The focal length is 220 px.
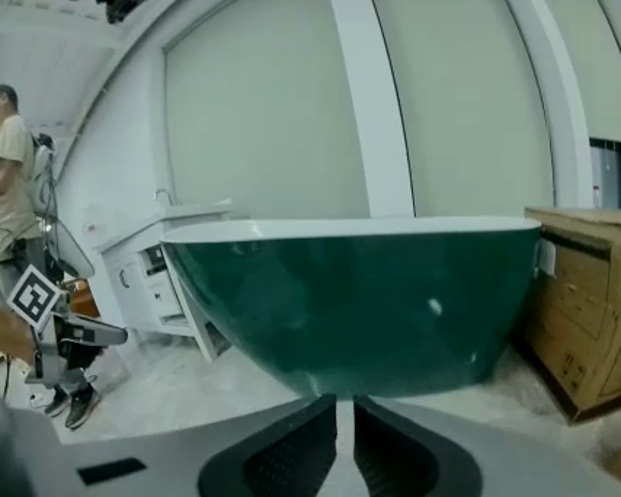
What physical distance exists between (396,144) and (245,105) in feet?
3.513

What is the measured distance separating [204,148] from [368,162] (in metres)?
1.288

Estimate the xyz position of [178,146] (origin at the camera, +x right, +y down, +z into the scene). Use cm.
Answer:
(-112.5, -89.2, 173.5)

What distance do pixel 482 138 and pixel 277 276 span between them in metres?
1.176

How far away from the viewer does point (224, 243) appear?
1.578 ft

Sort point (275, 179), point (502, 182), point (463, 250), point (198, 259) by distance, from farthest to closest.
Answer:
1. point (275, 179)
2. point (502, 182)
3. point (198, 259)
4. point (463, 250)

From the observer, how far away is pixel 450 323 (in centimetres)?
43.3

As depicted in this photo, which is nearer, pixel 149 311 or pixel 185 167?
pixel 149 311

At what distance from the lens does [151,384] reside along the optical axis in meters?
0.930

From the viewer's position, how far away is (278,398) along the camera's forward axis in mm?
701

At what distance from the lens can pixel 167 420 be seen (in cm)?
65.9

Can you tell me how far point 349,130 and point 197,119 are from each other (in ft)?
4.066

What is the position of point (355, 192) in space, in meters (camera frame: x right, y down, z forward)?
(0.245, -0.317, 1.214)

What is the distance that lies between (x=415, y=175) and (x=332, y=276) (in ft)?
2.936

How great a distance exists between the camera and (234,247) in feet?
1.563

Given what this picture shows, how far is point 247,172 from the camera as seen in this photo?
148.4cm

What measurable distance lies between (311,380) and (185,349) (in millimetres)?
1111

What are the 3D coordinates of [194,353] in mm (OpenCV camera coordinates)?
(-732, 612, 1186)

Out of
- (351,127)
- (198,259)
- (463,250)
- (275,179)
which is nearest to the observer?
(463,250)

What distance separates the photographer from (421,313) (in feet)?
1.434

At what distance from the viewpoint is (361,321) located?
471 millimetres

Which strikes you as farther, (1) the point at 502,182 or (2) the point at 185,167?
(2) the point at 185,167

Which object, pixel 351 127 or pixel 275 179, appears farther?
pixel 275 179
